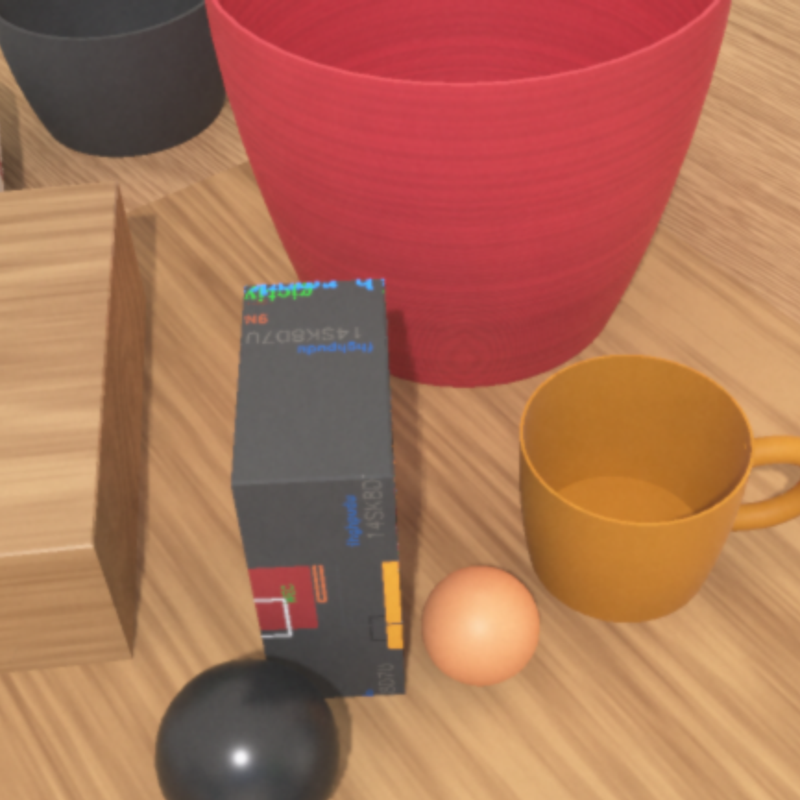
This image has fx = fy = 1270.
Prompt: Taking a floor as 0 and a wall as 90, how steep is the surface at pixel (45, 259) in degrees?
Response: 0

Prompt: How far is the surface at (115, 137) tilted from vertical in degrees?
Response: 16

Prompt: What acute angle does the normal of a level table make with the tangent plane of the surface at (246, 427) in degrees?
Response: 88

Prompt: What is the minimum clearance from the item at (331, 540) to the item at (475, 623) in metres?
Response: 0.006

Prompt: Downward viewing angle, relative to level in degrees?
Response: 46

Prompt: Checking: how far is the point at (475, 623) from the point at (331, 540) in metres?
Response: 0.067

